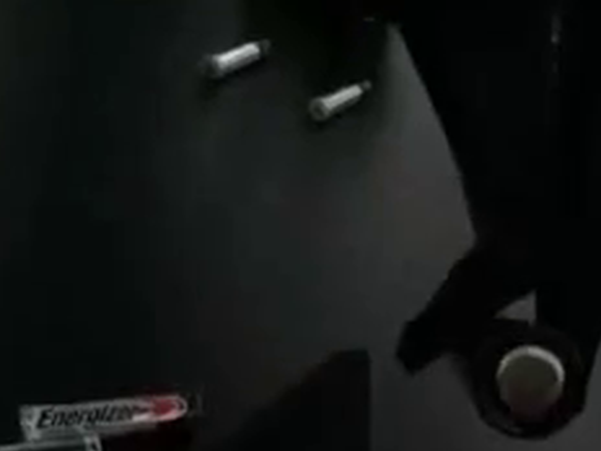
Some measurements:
How far back is point (296,60) relative to point (91,418), as seen by the camera? [cm]
Answer:
Approximately 21.0 cm
Please report the distance between the lens and point (177,19). [cm]
Answer:
Approximately 41.6 cm
Please report the distance between the lens and point (68,384). [cm]
Answer:
Approximately 22.8 cm
Point (268,312) or point (506,390): which one is farther away from the camera?
Answer:
Point (268,312)
Find the distance between point (514,387) and the camera. [cm]
Answer:
Approximately 10.6 cm
How far is point (91,418) to point (296,60)? [cm]
Answer:
Approximately 25.1 cm
